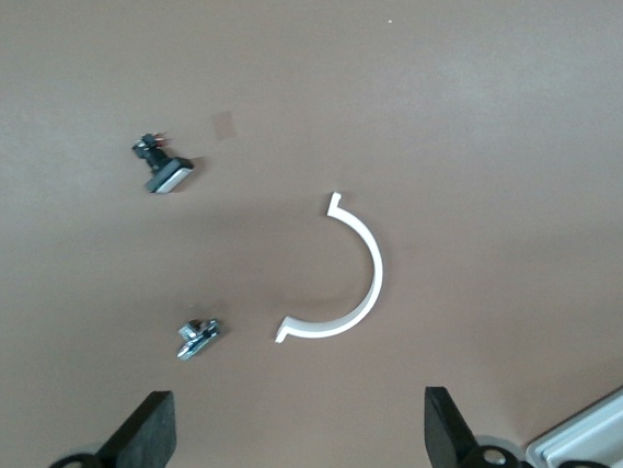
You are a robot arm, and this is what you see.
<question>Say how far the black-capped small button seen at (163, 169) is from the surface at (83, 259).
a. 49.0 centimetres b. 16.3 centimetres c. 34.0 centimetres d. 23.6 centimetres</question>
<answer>b</answer>
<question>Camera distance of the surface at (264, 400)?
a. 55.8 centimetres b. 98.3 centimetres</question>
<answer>a</answer>
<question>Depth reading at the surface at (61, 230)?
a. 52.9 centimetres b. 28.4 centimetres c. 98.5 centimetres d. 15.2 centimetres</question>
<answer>a</answer>
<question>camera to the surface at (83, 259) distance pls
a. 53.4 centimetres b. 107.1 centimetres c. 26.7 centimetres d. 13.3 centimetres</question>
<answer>a</answer>
